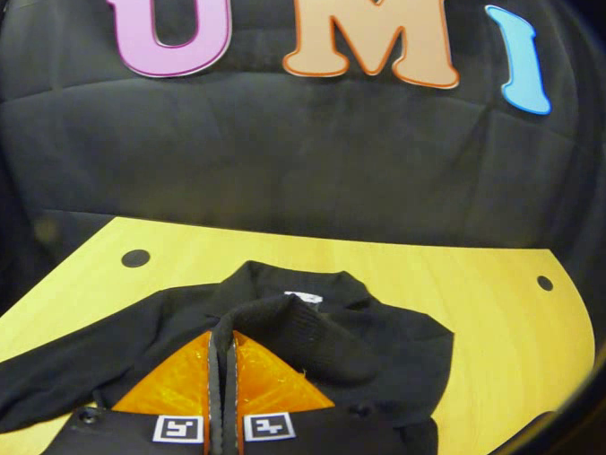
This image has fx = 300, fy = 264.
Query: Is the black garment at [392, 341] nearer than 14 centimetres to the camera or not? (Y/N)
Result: N
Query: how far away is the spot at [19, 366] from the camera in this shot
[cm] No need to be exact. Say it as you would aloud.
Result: eighteen centimetres
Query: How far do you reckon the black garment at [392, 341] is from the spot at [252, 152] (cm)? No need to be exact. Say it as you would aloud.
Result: forty-four centimetres
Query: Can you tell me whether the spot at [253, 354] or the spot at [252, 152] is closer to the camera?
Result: the spot at [253, 354]
